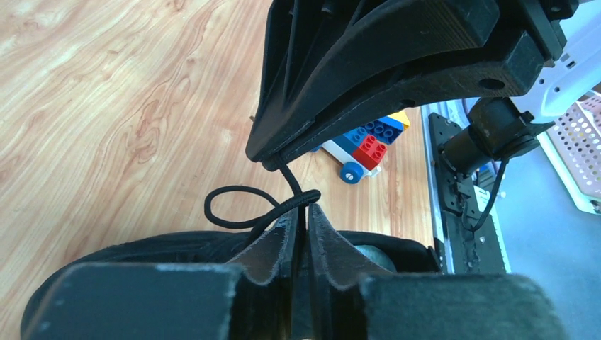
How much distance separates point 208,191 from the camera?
307 millimetres

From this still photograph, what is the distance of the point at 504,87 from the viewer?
0.315 feet

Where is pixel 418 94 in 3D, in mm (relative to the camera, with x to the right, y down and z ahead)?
(42, -29, 114)

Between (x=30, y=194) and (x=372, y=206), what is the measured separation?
0.34 metres

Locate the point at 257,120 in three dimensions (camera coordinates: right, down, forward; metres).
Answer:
(-0.025, -0.027, 0.156)

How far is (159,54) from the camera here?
0.37m

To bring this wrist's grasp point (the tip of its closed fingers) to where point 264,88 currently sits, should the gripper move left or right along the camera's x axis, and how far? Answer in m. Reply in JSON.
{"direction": "left", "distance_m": 0.019}

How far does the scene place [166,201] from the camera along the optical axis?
0.28 metres

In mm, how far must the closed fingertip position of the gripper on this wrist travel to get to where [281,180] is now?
203

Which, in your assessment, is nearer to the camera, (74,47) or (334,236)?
(334,236)

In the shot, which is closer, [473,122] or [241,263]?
[241,263]

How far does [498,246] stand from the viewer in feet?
1.46

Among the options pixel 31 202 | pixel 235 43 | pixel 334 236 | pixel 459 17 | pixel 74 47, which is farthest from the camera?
pixel 235 43

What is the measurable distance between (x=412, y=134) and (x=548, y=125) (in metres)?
0.18

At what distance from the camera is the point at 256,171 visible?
0.34m

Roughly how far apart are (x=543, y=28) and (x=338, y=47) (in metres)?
0.06

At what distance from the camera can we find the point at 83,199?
0.26 m

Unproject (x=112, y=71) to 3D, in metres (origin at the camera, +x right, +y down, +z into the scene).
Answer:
(-0.210, -0.110, 0.329)

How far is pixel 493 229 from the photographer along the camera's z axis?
0.46 m

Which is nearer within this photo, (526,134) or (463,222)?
(526,134)

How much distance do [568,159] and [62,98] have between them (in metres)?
0.92

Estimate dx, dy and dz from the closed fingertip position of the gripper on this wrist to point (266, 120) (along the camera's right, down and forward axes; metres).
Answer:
(-0.018, -0.043, 0.000)

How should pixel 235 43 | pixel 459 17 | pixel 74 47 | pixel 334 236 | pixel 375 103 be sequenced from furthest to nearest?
pixel 235 43
pixel 74 47
pixel 375 103
pixel 334 236
pixel 459 17

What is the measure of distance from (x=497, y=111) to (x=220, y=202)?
0.36 m

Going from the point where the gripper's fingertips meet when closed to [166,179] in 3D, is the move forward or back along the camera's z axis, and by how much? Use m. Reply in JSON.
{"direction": "forward", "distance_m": 0.145}

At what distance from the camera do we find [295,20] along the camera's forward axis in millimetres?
126

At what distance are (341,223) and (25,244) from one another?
280mm
